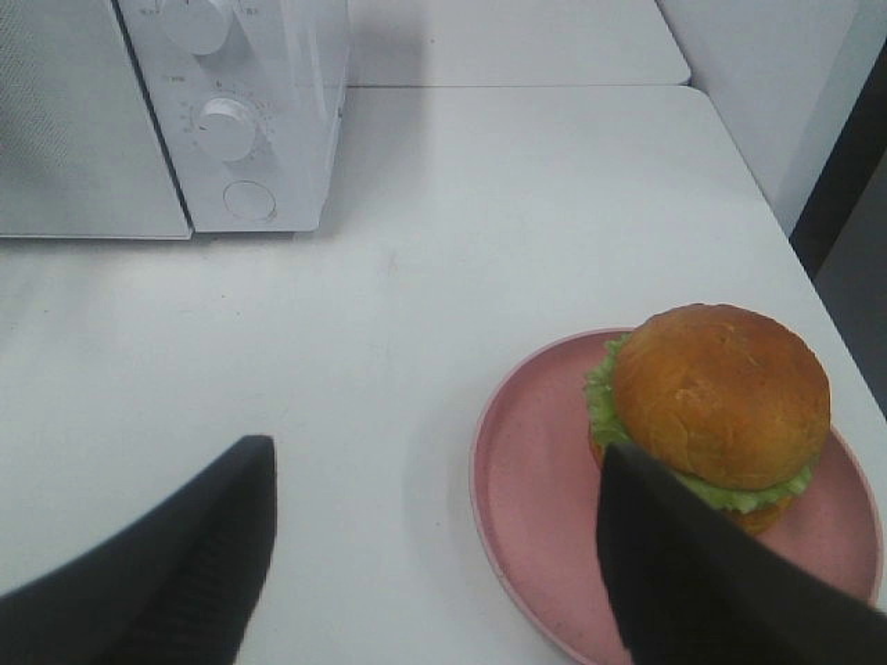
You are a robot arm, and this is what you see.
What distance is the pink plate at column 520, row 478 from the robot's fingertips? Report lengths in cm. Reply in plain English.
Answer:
About 25.3 centimetres.
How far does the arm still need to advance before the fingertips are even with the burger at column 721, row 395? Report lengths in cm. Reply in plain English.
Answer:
Still 16.3 centimetres.
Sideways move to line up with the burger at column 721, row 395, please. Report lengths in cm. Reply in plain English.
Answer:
Estimate: 12.3 centimetres to the right.
